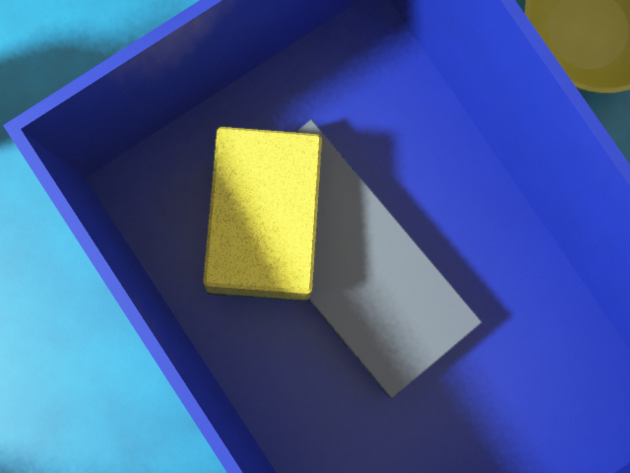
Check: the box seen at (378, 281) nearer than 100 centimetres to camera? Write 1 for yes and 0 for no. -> 1
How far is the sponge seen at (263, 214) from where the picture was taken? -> 58.7 centimetres.
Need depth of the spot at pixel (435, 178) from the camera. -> 66.5 centimetres.
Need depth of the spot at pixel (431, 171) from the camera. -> 66.5 centimetres.
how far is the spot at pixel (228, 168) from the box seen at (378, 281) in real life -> 12.4 centimetres.
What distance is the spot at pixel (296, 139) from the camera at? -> 59.9 centimetres.
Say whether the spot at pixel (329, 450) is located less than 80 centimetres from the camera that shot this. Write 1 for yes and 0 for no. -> 1
